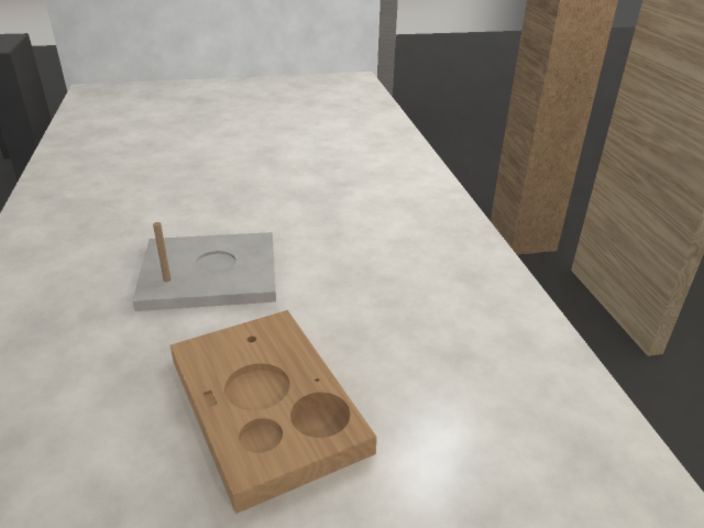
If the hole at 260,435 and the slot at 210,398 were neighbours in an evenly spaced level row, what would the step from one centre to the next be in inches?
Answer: 2.3 inches.
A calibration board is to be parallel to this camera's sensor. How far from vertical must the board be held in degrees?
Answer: 34°.
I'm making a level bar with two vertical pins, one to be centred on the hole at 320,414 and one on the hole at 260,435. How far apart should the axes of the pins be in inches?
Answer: 1.9 inches.
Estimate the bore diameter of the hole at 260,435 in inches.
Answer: 1.3 inches.
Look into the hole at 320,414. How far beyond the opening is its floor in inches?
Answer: 0.7 inches.
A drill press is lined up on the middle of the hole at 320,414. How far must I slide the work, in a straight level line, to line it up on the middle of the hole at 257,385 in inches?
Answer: 2.4 inches.
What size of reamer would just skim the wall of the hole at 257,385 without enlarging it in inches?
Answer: 2.1 inches.
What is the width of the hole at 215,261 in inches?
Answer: 1.7 inches.
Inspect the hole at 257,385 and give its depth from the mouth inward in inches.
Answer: 0.3 inches.
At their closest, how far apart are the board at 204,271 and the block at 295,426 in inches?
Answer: 1.7 inches.
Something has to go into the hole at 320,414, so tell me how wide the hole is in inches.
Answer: 1.9 inches.
